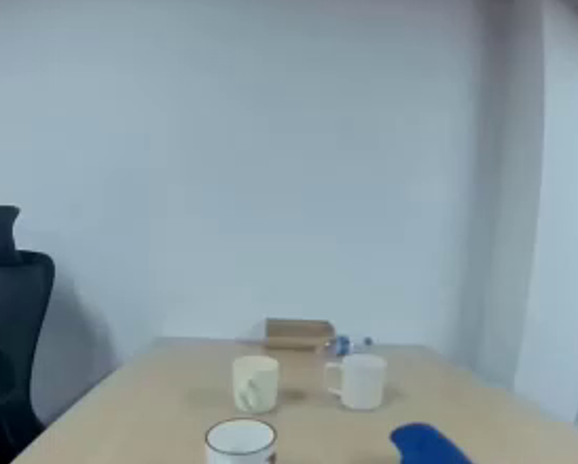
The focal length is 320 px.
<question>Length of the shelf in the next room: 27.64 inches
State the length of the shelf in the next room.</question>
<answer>The shelf in the next room is 27.64 inches long.</answer>
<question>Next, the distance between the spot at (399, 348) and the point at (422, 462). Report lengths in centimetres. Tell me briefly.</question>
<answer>It's about 78.0 centimetres.</answer>
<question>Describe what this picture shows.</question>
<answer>A light wooden table against a plain pale wall holds several mugs, a brown box, a clear plastic bottle and a blue object, with a dark chair to the left.</answer>
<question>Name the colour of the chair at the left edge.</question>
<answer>Black</answer>
